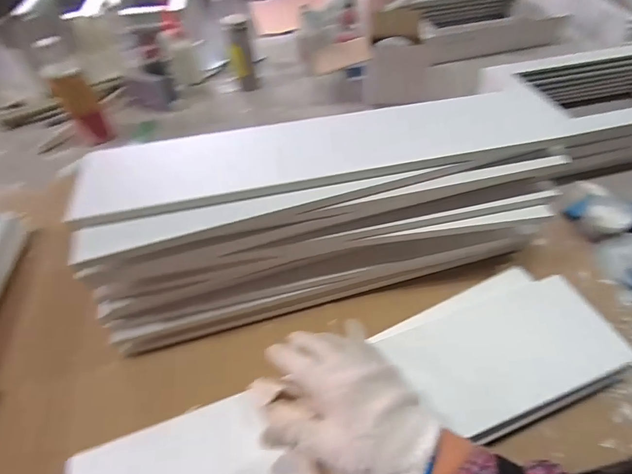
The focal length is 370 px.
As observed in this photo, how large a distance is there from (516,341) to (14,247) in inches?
27.28

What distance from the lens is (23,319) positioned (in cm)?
52.3

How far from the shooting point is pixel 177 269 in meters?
0.47

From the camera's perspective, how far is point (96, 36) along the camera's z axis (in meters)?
0.97

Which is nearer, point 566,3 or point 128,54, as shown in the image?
point 128,54

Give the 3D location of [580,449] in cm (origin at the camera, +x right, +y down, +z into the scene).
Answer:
(26.8, 21.6, 35.4)

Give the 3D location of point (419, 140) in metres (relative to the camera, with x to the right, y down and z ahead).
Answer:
(0.231, -0.214, 0.826)

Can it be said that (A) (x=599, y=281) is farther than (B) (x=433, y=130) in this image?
No

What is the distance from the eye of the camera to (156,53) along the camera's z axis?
0.87 meters

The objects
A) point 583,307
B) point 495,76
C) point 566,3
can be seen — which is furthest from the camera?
point 566,3

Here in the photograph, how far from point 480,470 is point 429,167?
405mm

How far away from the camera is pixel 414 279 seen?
22.41 inches

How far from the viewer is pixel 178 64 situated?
3.232ft

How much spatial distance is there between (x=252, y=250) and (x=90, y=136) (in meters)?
0.52

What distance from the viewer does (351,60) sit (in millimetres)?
873

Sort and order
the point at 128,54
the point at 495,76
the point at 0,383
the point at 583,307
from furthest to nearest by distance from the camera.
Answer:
1. the point at 128,54
2. the point at 495,76
3. the point at 0,383
4. the point at 583,307

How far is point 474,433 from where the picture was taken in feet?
1.10

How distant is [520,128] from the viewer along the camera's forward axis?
0.71 m

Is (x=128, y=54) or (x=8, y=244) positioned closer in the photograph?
(x=8, y=244)

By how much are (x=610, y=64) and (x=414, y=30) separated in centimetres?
47.2

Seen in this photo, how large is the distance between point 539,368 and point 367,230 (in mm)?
285

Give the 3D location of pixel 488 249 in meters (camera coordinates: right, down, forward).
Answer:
(0.262, 0.019, 0.549)

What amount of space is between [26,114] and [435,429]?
1.06 metres
